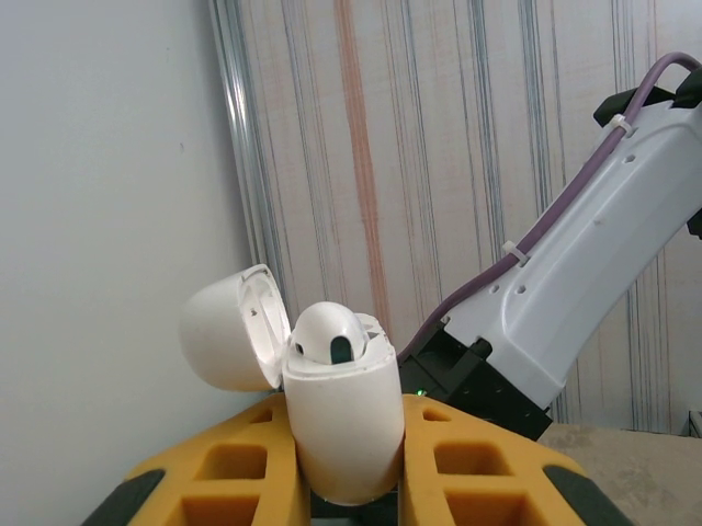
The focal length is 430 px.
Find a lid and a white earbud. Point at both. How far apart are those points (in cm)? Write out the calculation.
Lid: at (235, 323), depth: about 7.4 cm
White earbud: at (330, 336), depth: about 7.1 cm
Offset in the image plane: about 1.7 cm
Depth offset = 7.4 - 7.1 = 0.3 cm
Total distance = sqrt(offset in the image plane^2 + depth offset^2) = sqrt(1.7^2 + 0.3^2) = 1.7 cm
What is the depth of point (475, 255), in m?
0.733
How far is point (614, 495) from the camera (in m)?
0.492
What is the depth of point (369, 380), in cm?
6.7
